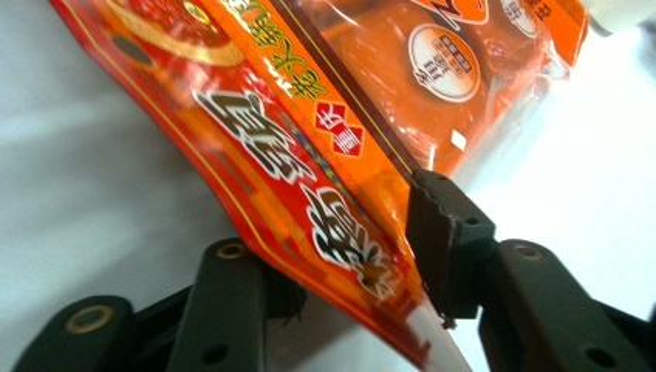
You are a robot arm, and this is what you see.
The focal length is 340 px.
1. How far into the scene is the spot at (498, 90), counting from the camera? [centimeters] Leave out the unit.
15.9
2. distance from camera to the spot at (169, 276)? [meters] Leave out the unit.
0.093
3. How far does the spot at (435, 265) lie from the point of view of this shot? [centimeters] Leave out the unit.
8.0
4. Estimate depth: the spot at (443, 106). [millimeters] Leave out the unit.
134
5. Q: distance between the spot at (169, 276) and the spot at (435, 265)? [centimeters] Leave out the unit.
7.1
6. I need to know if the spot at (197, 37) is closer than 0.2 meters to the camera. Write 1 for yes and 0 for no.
1
